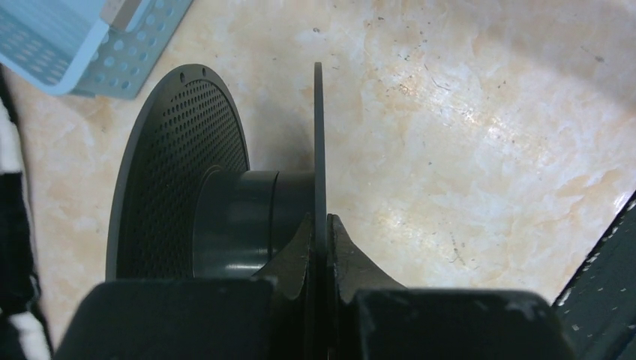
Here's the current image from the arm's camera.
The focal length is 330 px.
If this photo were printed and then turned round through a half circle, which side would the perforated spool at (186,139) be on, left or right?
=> right
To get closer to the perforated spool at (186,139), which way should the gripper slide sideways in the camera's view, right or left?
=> left
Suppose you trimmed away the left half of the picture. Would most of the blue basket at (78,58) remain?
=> no
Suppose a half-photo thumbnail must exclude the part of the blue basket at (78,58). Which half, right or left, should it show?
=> right
